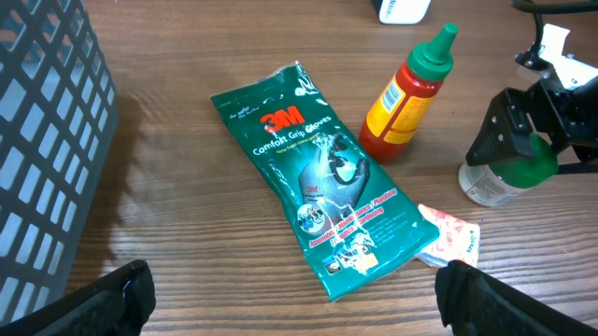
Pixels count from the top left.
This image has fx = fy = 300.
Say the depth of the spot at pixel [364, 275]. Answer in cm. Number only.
29.8
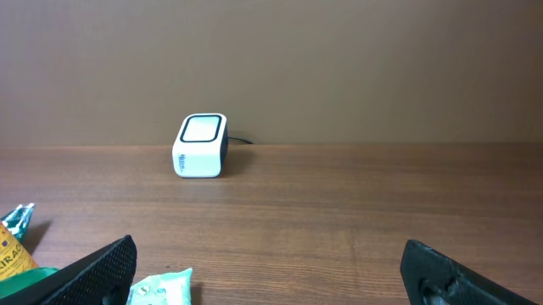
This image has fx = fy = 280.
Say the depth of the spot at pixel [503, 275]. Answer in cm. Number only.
29.7
